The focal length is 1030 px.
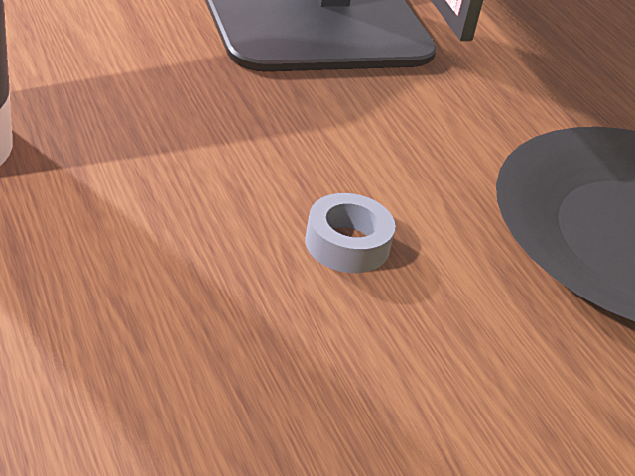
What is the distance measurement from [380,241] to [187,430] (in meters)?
0.17

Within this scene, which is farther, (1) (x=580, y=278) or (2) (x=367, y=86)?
(2) (x=367, y=86)

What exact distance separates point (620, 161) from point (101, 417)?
0.42 metres

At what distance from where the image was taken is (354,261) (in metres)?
0.60

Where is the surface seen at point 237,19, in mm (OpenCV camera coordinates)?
(-63, -172, 806)

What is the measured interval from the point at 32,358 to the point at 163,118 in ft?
0.77

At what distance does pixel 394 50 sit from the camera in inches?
31.62

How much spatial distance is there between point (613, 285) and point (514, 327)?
78mm

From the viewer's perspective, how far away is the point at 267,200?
652 mm

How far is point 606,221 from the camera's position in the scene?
679 millimetres

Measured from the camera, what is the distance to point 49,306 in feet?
1.82

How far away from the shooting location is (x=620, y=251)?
0.66m

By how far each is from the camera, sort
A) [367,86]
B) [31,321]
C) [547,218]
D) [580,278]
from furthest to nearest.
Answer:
[367,86]
[547,218]
[580,278]
[31,321]

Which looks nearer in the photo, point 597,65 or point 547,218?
point 547,218

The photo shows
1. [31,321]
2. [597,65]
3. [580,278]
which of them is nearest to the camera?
[31,321]

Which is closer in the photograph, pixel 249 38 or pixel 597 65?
pixel 249 38

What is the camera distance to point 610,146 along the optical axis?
0.73m

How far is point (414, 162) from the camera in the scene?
70.8 cm

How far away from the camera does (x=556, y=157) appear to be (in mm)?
713

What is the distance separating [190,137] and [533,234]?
0.24 m

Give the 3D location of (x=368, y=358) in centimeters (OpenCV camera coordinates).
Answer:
(2.8, 6.6, 55.9)

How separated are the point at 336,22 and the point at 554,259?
30.2 cm

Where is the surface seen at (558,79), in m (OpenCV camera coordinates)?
(0.193, -0.127, 0.824)
